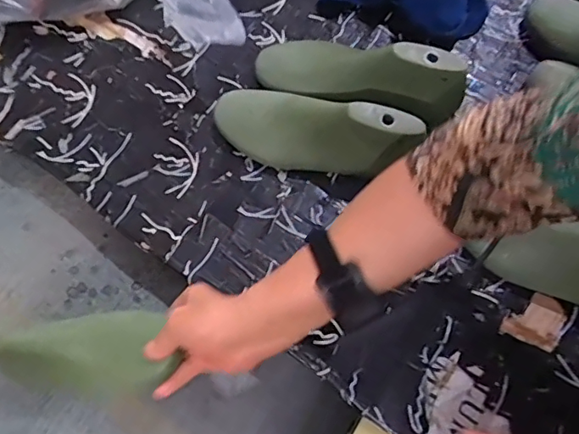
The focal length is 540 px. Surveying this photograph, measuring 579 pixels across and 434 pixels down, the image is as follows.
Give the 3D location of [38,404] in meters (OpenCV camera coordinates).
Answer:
(-0.267, 0.198, 0.575)

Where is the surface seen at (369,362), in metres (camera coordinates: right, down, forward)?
(0.073, 0.134, 0.518)

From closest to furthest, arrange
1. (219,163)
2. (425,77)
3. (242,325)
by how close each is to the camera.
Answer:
1. (242,325)
2. (425,77)
3. (219,163)

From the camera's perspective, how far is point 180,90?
2.025 ft

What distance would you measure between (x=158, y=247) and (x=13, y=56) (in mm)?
319

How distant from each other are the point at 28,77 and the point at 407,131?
0.455 metres

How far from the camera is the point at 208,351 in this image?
0.446 metres

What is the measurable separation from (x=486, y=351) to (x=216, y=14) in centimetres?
44.5

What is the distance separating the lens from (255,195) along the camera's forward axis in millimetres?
576

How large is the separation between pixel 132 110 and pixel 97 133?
0.049 m

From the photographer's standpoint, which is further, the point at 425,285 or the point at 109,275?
the point at 109,275

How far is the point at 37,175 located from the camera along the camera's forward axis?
65.9 centimetres

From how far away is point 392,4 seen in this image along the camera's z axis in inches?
24.48

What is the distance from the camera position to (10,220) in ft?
2.103

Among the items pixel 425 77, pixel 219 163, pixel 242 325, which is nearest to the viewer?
pixel 242 325

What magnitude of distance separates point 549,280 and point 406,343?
0.471ft

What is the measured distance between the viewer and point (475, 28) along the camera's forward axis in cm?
61.7

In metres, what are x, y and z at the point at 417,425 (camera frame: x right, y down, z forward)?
(0.113, 0.184, 0.500)

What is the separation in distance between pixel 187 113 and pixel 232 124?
7.3 cm

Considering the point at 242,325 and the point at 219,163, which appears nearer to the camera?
the point at 242,325

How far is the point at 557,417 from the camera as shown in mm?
494

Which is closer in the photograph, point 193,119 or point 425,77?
point 425,77

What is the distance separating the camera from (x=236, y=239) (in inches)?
22.05
